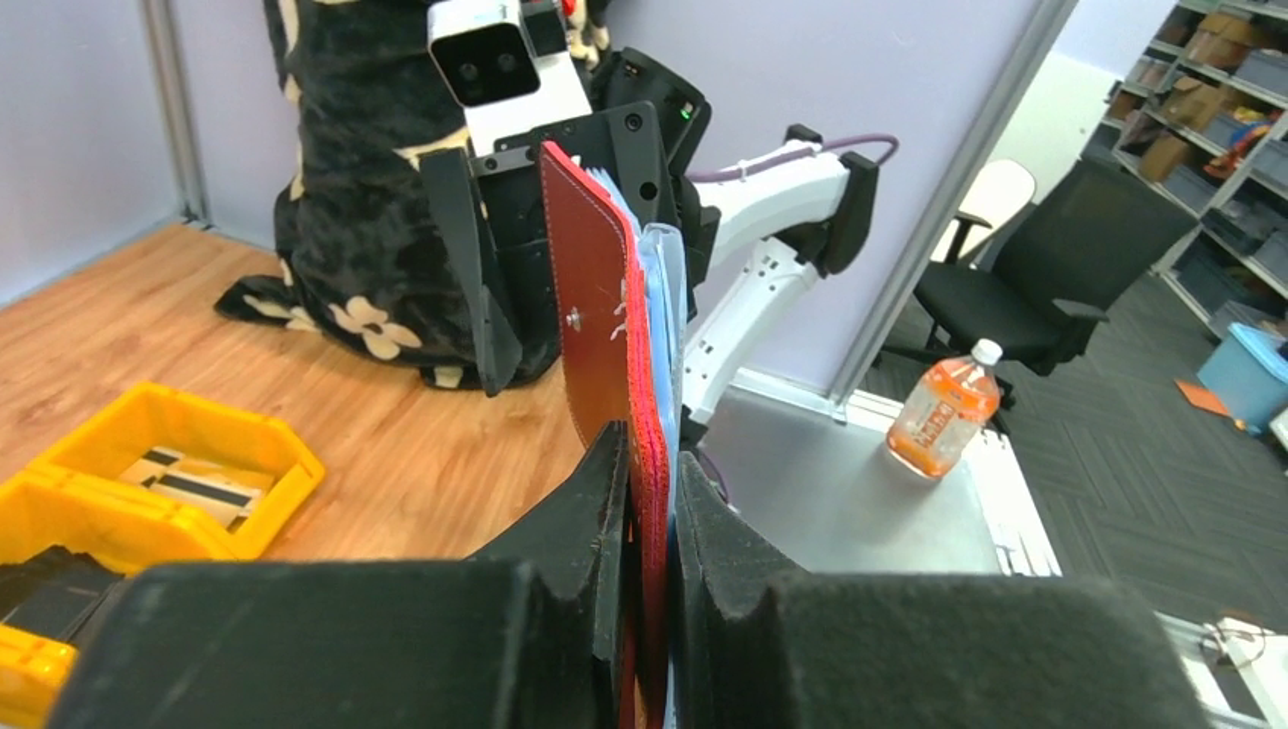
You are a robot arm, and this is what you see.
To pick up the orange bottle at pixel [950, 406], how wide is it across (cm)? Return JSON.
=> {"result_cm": 9.4}
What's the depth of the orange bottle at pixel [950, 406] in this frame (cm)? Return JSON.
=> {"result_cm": 84.4}
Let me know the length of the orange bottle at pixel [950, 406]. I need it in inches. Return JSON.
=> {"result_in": 7.8}
